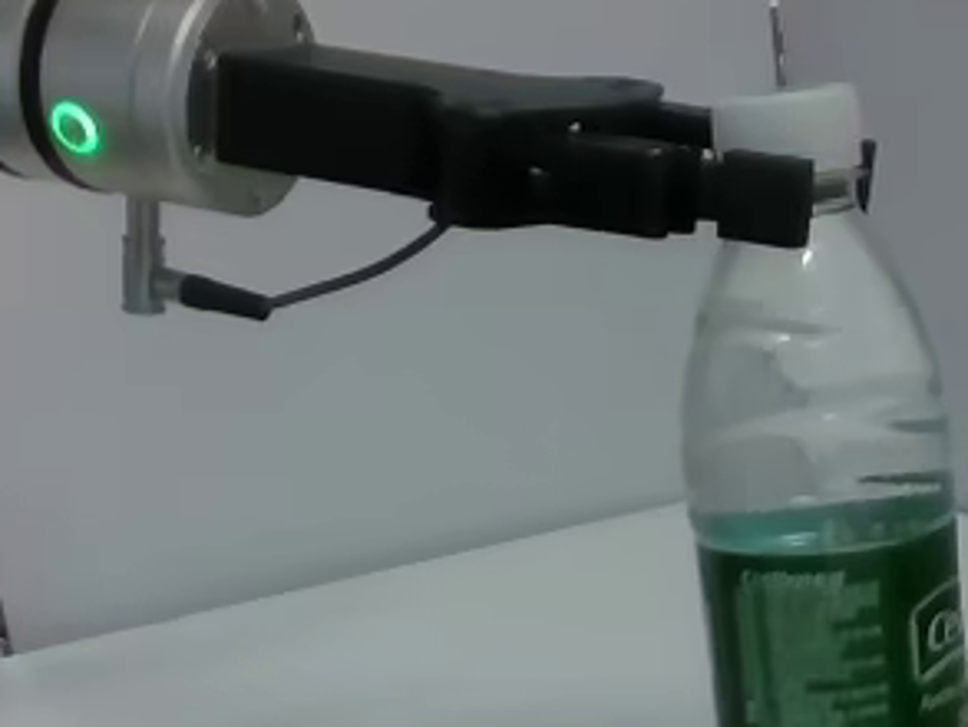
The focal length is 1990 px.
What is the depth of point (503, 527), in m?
0.954
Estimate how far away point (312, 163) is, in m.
0.471
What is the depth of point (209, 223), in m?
0.866
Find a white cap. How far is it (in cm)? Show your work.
Location: (817, 123)
Edges: (715, 128), (860, 128)
Size in pixels = 860 − 715 = 145 px
True size ≈ 3.2 cm
Depth = focal length × true size / size in pixels = 1990 × 3.2 / 145 = 43.9 cm
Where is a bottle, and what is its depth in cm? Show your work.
Location: (817, 464)
Edges: (692, 503), (948, 475)
Size in pixels = √((948 − 692)² + (503 − 475)²) = 258 px
True size ≈ 5.9 cm
Depth = focal length × true size / size in pixels = 1990 × 5.9 / 258 = 45.5 cm
